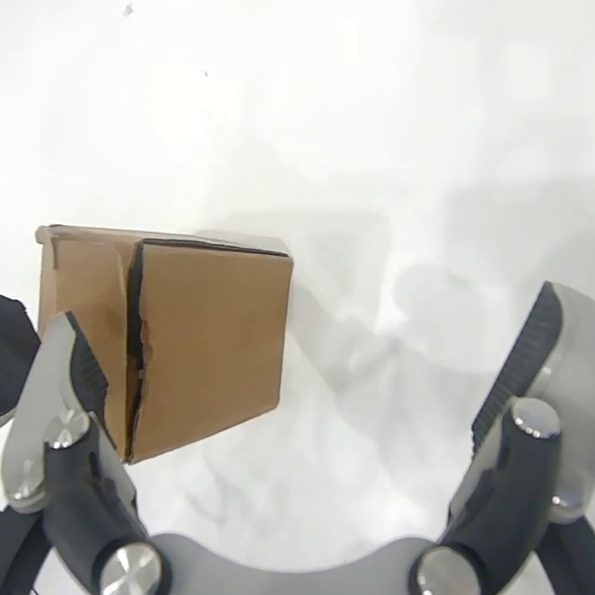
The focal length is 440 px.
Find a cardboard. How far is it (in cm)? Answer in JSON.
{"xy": [181, 322], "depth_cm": 14.4}
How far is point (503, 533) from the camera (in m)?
0.061
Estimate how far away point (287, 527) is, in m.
0.211
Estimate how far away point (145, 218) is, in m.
0.280
